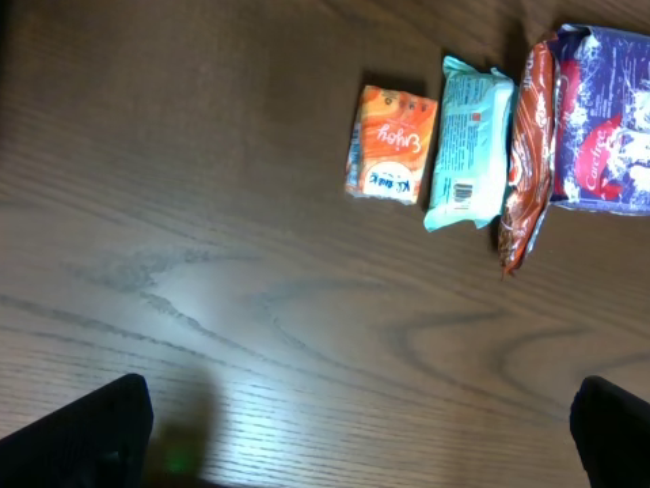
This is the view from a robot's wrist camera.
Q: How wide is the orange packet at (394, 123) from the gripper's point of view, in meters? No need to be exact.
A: 0.05 m
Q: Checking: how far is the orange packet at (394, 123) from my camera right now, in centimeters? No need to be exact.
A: 30 cm
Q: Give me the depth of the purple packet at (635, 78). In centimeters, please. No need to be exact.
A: 31 cm
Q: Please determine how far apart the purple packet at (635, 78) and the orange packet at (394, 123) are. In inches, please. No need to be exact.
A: 7 in
